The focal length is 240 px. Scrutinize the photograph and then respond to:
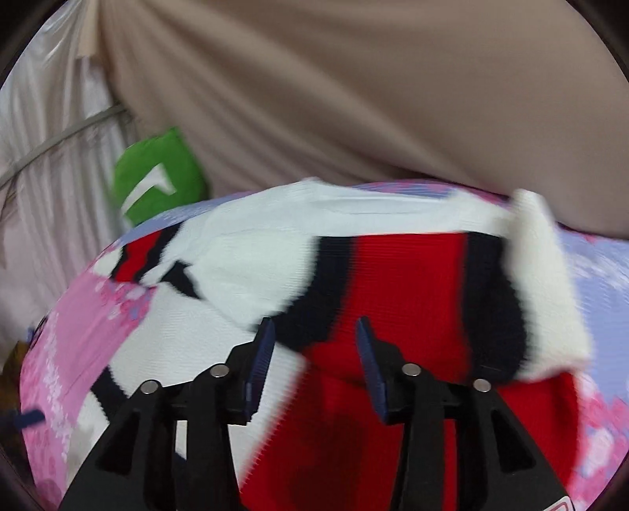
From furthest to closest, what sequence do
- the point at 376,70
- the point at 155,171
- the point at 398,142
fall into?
the point at 155,171 → the point at 398,142 → the point at 376,70

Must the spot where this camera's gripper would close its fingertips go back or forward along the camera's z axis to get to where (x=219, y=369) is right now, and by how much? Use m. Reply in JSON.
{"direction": "back", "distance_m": 0.052}

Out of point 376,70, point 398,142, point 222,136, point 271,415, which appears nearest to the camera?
point 271,415

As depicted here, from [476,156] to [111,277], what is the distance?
77.9cm

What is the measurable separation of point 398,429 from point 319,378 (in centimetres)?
8.1

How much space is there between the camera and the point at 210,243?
15.36 inches

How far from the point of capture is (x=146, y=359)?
245 mm

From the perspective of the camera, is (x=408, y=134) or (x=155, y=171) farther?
(x=155, y=171)

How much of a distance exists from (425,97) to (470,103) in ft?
0.186

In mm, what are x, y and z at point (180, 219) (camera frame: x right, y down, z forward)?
(-328, -94, 523)

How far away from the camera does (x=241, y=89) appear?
0.363 m

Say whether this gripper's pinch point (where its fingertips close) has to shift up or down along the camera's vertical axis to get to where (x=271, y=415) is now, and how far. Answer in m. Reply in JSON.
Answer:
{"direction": "down", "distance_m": 0.097}

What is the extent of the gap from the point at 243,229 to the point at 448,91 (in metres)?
0.357

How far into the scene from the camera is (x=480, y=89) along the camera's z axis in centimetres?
17.2

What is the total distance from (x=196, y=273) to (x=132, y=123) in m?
0.790

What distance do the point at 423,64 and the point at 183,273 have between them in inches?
17.92

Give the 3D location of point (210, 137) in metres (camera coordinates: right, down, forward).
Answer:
(-0.261, -0.300, 0.513)

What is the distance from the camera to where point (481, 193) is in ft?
0.891

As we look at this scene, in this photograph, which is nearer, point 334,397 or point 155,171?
point 334,397

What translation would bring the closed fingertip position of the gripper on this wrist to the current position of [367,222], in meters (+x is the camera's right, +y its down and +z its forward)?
(0.066, -0.081, 0.171)

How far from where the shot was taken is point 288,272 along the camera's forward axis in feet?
0.964

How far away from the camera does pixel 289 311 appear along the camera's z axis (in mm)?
254

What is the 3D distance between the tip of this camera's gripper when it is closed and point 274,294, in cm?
15.6

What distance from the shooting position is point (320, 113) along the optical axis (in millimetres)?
326

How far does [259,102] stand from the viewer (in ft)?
1.228

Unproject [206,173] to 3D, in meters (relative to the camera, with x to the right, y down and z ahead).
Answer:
(-0.316, -0.247, 0.634)

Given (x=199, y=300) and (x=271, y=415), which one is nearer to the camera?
(x=271, y=415)
